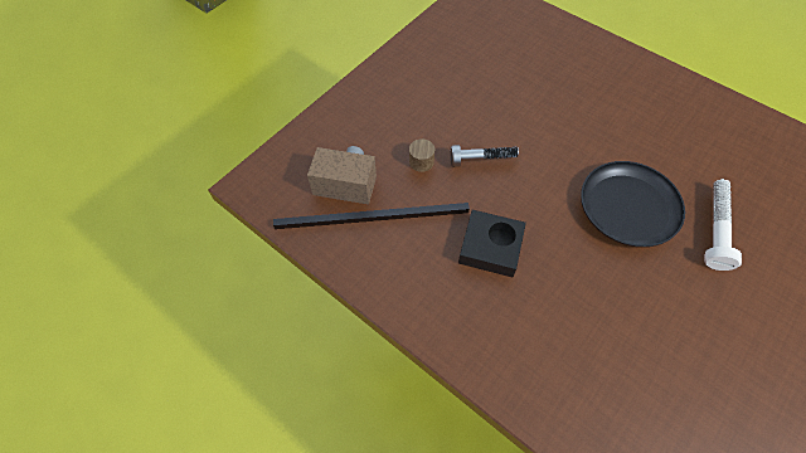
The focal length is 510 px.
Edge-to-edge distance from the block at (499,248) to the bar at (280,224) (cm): 0.9
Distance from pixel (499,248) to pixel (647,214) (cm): 21.4
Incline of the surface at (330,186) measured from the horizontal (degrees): 90
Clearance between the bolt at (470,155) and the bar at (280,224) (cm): 6.0
